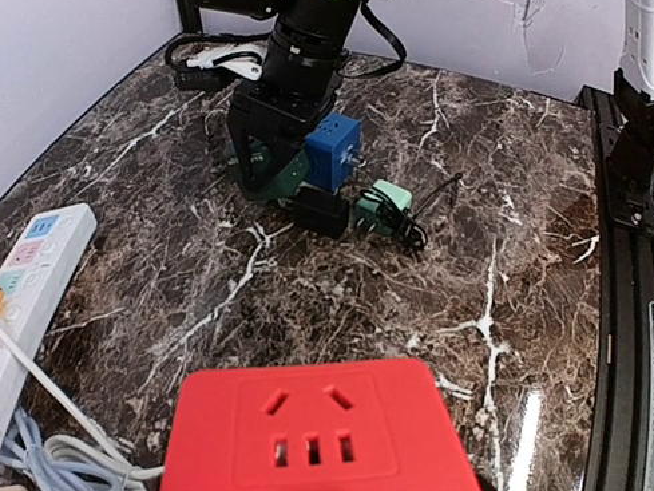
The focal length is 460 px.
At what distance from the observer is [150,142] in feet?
1.804

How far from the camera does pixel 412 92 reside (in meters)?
0.604

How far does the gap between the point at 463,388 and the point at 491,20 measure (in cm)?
56.9

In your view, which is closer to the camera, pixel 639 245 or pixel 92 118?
pixel 639 245

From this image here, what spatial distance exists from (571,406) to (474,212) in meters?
0.220

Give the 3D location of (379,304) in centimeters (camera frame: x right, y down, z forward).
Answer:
(4.5, 5.1, 39.4)

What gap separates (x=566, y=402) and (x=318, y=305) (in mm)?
229

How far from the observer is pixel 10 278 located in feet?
1.157

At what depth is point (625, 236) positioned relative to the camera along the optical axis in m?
0.439

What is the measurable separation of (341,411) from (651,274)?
46.5 cm

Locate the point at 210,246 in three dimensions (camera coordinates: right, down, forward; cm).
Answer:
(-11.3, 0.1, 43.9)

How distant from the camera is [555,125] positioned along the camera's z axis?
0.565 m

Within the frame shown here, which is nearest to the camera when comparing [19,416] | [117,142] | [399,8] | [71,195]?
[19,416]

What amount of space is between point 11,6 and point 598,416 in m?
0.791

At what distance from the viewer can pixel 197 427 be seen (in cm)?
8.7

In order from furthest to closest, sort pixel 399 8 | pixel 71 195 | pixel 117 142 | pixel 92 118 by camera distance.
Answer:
pixel 399 8 → pixel 92 118 → pixel 117 142 → pixel 71 195

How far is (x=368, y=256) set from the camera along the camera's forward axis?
1.404 ft

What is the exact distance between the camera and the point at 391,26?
70.0 centimetres

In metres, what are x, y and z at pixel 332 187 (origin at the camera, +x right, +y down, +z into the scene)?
(0.006, -0.060, 0.475)

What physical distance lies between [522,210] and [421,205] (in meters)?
0.111

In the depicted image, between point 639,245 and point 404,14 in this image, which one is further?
point 404,14

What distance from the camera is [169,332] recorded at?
1.246 feet
